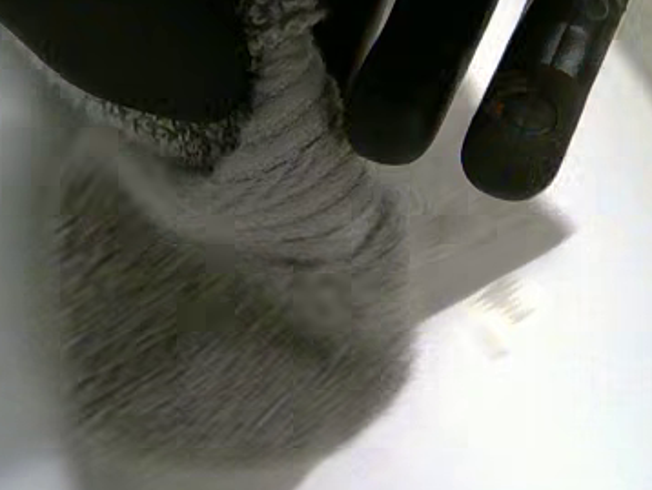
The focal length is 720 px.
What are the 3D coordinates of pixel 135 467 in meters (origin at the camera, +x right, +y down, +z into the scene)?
(-0.042, 0.048, 0.158)

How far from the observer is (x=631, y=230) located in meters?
0.416

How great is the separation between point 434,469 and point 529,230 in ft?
0.440

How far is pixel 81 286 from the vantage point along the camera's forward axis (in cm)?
16.2

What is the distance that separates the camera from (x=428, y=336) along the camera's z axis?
0.243 meters

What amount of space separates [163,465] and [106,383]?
2.2cm

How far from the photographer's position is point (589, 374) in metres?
0.306

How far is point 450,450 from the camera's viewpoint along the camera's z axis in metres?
0.230

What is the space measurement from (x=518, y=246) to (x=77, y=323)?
0.659 feet

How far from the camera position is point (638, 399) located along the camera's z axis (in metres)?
0.328

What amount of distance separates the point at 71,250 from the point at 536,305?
197 mm

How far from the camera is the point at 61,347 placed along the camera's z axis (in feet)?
0.512

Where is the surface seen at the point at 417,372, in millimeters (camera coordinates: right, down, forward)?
(29, 40, 233)

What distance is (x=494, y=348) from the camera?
0.266 m

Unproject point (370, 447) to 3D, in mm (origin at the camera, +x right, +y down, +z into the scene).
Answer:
(12, 56, 208)

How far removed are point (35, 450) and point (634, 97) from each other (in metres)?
0.545

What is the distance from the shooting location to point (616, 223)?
40.4 cm
